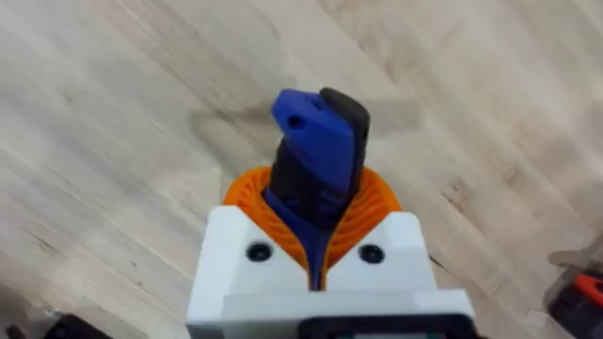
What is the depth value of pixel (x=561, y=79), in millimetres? 359 millimetres
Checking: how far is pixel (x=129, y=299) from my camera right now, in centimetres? 34.4 centimetres
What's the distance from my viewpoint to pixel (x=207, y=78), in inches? 12.7 inches
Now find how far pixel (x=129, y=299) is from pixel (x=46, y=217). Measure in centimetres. 11.1 centimetres
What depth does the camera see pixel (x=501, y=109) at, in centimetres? 35.7 centimetres
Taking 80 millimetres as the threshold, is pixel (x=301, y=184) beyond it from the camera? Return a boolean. True
